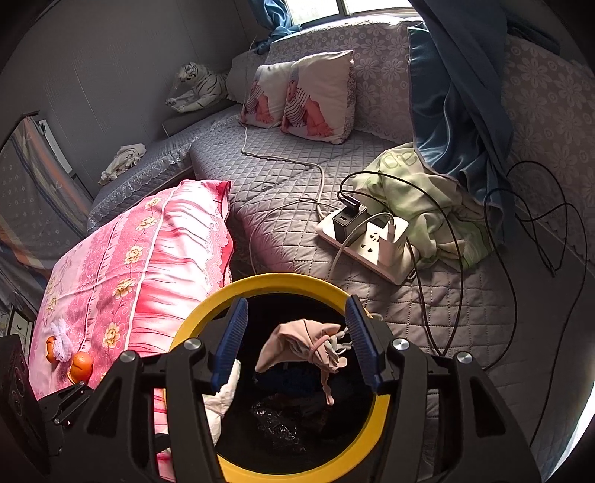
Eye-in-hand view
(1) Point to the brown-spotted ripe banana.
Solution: I don't see the brown-spotted ripe banana anywhere in the frame.
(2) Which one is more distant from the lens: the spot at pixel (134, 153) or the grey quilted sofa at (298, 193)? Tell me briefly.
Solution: The spot at pixel (134, 153) is the farther one.
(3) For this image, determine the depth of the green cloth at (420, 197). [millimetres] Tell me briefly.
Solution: About 371 millimeters.
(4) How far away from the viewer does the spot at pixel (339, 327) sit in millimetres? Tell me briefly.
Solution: Roughly 213 millimeters from the viewpoint.
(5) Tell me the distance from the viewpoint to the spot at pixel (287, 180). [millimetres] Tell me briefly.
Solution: About 659 millimeters from the camera.
